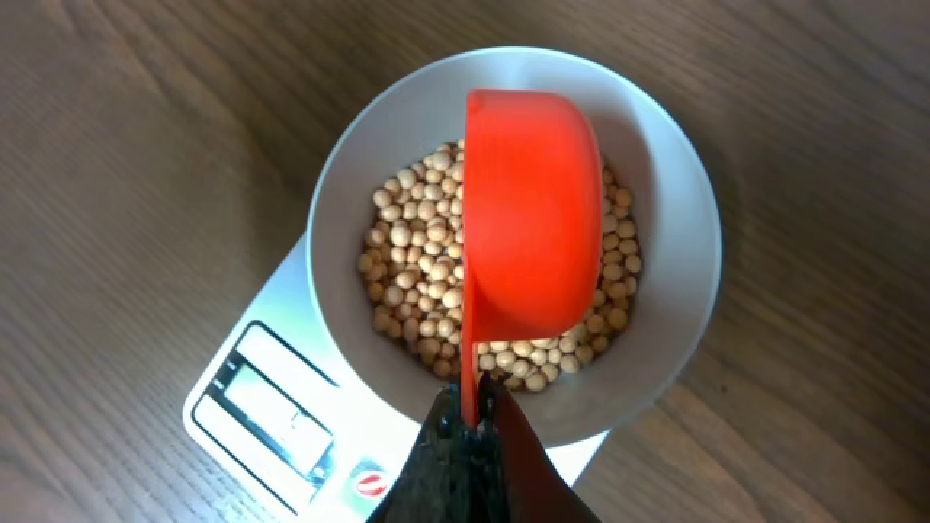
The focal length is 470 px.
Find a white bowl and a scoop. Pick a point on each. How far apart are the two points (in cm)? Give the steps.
White bowl: at (411, 118), depth: about 16.1 cm
Scoop: at (531, 183), depth: about 9.3 cm
Gap across the image: about 4.5 cm
Depth gap = 16.1 - 9.3 = 6.8 cm
Total distance = sqrt(gap across the image^2 + depth gap^2) = sqrt(4.5^2 + 6.8^2) = 8.2 cm
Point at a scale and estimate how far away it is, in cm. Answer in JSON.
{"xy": [288, 420], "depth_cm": 20.1}
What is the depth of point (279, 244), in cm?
23.3
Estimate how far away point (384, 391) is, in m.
0.137
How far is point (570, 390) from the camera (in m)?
0.157
